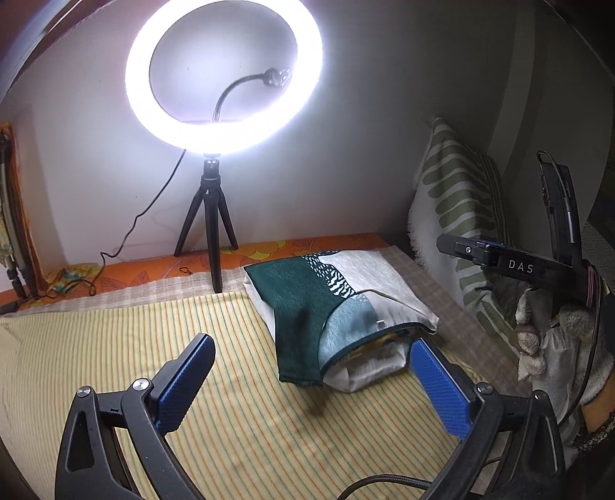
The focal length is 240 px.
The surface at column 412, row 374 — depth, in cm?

30.6 cm

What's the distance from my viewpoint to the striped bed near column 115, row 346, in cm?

22.8 cm

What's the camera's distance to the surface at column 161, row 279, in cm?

34.4 cm

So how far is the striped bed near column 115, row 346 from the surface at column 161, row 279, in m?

0.145 m

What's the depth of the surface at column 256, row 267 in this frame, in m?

0.347 m

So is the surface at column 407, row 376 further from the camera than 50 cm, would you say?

No

